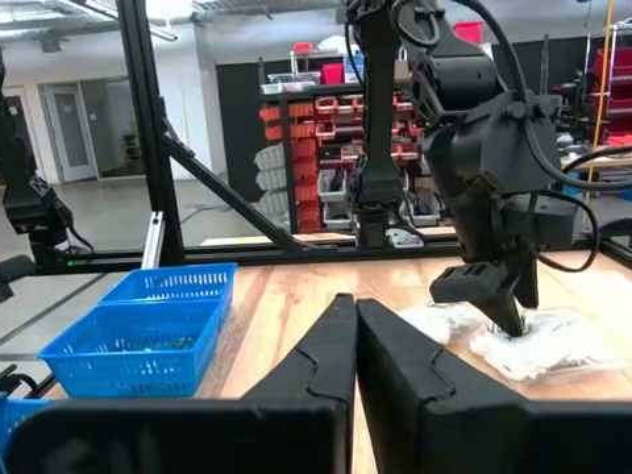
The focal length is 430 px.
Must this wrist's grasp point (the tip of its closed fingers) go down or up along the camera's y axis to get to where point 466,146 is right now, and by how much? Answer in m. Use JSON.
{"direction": "up", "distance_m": 0.092}

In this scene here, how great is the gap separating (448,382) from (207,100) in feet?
15.971

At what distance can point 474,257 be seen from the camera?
416 millimetres

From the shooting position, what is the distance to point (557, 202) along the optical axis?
0.381 meters

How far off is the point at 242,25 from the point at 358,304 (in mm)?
4842

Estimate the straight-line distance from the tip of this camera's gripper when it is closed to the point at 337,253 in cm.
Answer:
62.8

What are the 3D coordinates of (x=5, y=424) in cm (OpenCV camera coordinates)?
(-23.6, 14.3, 31.7)

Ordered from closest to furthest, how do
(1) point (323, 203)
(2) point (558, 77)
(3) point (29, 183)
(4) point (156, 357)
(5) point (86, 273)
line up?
(4) point (156, 357) < (3) point (29, 183) < (5) point (86, 273) < (1) point (323, 203) < (2) point (558, 77)

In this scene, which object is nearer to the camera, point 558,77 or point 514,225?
point 514,225

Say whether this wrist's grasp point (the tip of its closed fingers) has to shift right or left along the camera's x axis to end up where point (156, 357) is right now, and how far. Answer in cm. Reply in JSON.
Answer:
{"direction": "left", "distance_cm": 15.4}

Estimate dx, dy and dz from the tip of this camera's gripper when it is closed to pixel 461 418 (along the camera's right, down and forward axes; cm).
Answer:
(0.7, 0.1, -6.3)

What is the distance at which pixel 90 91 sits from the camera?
4.666 metres

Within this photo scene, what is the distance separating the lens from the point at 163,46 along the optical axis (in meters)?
4.490

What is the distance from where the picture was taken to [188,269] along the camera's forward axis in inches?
23.41

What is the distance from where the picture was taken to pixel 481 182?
1.237 feet

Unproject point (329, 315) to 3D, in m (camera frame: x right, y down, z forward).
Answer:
(0.003, 0.017, 0.091)

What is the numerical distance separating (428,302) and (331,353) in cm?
51.0

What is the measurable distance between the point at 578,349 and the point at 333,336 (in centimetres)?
44.3

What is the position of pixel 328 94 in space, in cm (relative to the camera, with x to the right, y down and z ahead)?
(7.3, -84.1, 251.2)

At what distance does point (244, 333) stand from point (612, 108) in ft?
12.840

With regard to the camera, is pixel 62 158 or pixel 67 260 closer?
pixel 67 260

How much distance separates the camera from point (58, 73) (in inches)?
181.05

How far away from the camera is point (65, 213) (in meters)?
0.786

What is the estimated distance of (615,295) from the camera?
54.5cm

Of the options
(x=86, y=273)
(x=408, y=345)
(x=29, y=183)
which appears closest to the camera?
(x=408, y=345)

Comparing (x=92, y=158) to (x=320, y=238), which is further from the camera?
(x=92, y=158)

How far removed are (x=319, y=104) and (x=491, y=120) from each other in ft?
7.696
